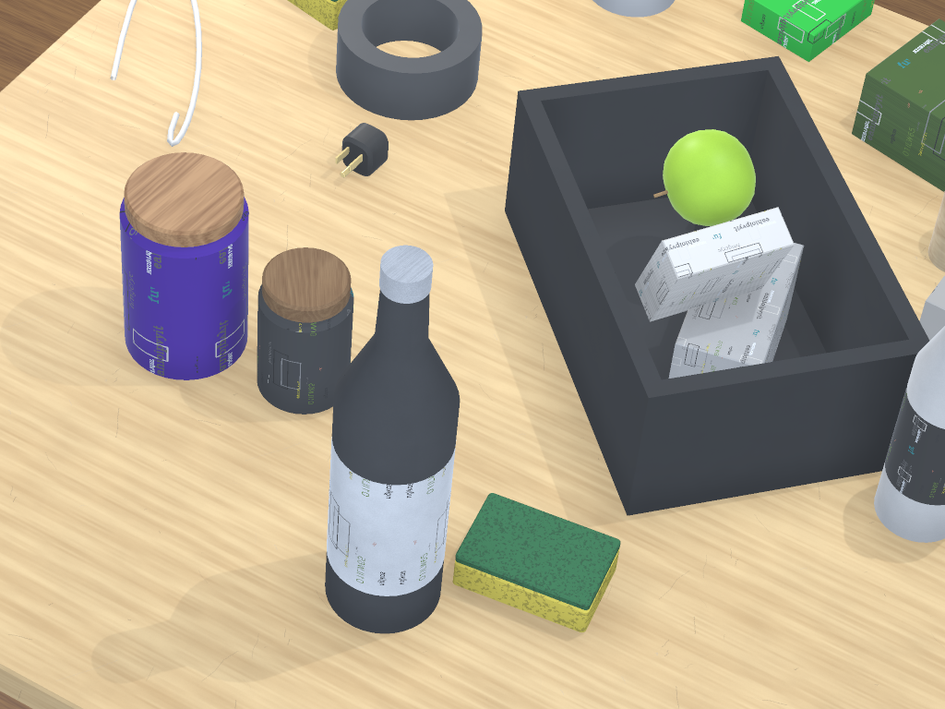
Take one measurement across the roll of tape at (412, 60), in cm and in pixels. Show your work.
Physical size ≈ 11.1 cm
Opposite edges: (336, 60), (479, 60)
Size in pixels = 479 - 336 = 143 px
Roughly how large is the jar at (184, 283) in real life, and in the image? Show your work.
Physical size ≈ 16.1 cm
Opposite edges: (184, 152), (184, 379)
Size in pixels = 379 - 152 = 227 px
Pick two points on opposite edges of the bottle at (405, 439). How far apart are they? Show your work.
Physical size ≈ 7.5 cm
Opposite edges: (331, 436), (455, 442)
Size in pixels = sqrt((455 - 331)^2 + (442 - 436)^2) = 124 px
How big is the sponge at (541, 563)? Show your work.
Physical size ≈ 9.7 cm
Opposite edges: (466, 535), (605, 588)
Size in pixels = sqrt((605 - 466)^2 + (588 - 535)^2) = 149 px
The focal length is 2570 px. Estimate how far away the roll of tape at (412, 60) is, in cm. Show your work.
Distance from the camera = focal length * physical size / size in pixels = 2570 * 11.1 / 143 = 199.5 cm
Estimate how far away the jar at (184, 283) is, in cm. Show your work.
Distance from the camera = focal length * physical size / size in pixels = 2570 * 16.1 / 227 = 182.3 cm
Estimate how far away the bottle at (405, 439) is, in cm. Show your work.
Distance from the camera = focal length * physical size / size in pixels = 2570 * 7.5 / 124 = 155.4 cm
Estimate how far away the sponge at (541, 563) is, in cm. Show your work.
Distance from the camera = focal length * physical size / size in pixels = 2570 * 9.7 / 149 = 167.3 cm
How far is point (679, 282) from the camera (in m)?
1.692
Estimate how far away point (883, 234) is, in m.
1.942
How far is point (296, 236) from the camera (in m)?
1.897
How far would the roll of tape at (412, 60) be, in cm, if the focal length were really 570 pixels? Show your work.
Distance from the camera = focal length * physical size / size in pixels = 570 * 11.1 / 143 = 44.2 cm
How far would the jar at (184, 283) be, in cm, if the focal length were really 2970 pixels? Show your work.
Distance from the camera = focal length * physical size / size in pixels = 2970 * 16.1 / 227 = 210.6 cm
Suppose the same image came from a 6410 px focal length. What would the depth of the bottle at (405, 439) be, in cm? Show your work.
Distance from the camera = focal length * physical size / size in pixels = 6410 * 7.5 / 124 = 387.7 cm
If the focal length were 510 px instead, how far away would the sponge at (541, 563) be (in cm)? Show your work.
Distance from the camera = focal length * physical size / size in pixels = 510 * 9.7 / 149 = 33.2 cm
